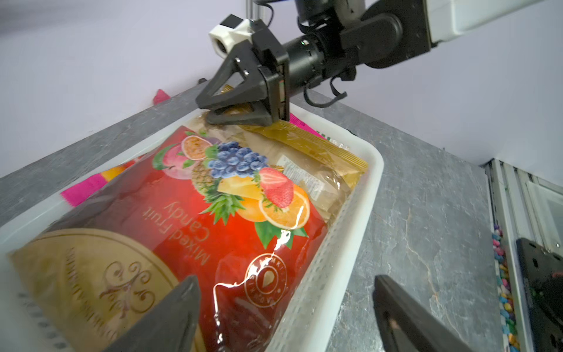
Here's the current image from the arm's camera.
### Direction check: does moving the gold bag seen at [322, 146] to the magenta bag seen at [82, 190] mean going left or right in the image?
left

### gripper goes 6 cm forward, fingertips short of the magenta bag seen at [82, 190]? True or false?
true

